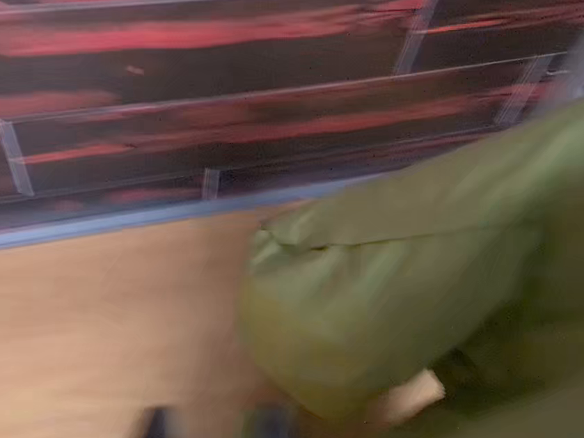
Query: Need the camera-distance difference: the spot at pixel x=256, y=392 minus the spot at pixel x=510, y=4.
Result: -3.9 inches
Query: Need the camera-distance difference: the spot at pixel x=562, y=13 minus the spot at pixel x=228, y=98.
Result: 4.4 inches
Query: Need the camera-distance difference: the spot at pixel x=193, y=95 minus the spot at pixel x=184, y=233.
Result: -3.2 inches
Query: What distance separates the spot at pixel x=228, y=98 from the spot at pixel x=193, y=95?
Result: 1.6 inches
